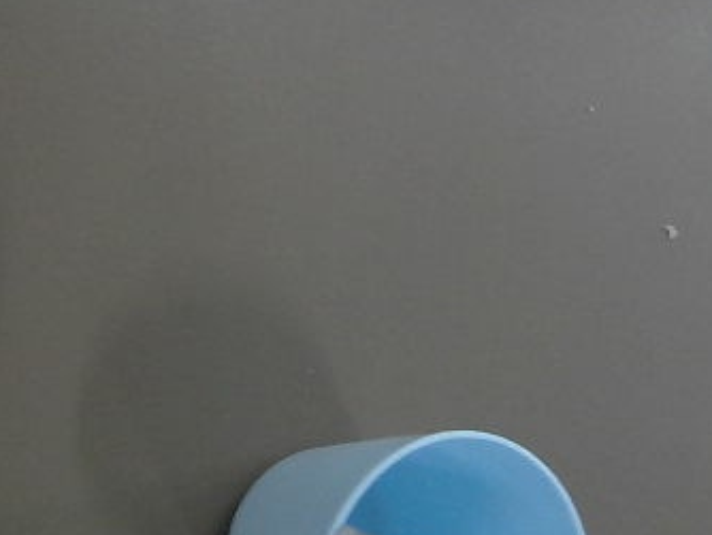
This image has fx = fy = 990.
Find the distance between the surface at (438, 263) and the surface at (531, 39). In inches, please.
Around 3.8 in, point to point.

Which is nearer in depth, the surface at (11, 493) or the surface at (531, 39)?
The closer one is the surface at (11, 493).

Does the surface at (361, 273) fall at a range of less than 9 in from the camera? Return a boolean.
false

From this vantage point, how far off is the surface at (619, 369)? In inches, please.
Looks like 14.6 in.

